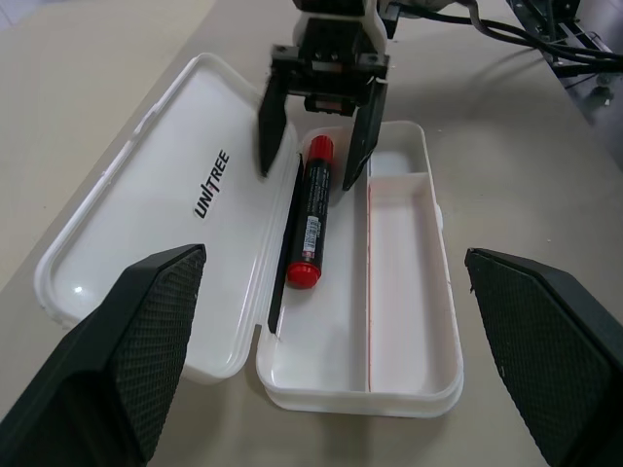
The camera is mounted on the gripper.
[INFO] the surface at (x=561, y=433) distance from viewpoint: 65 mm
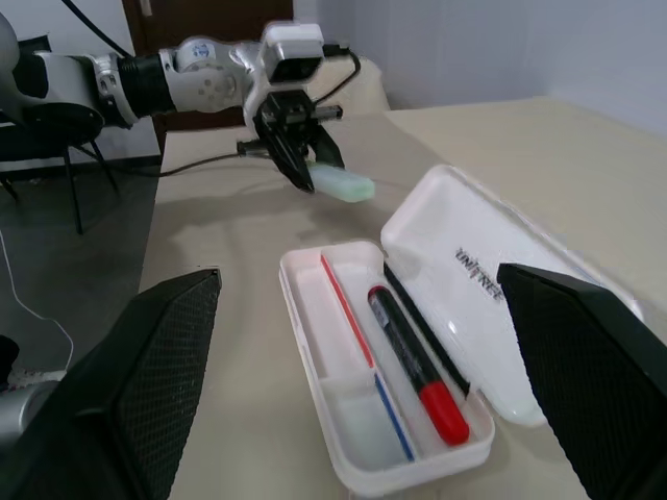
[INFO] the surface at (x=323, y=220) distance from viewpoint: 447 mm
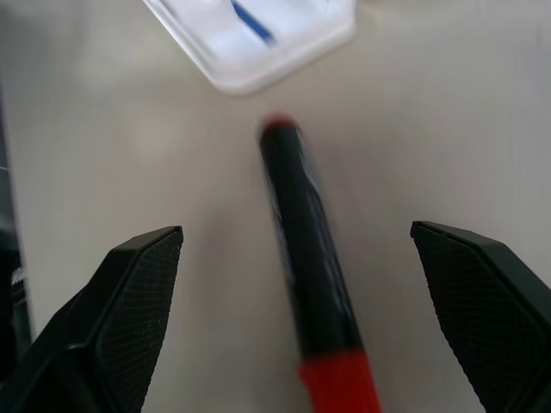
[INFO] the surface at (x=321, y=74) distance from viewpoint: 179 mm
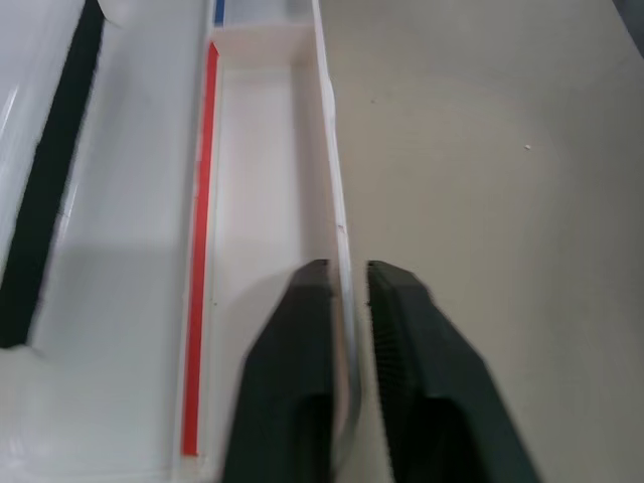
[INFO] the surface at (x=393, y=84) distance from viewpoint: 160 mm
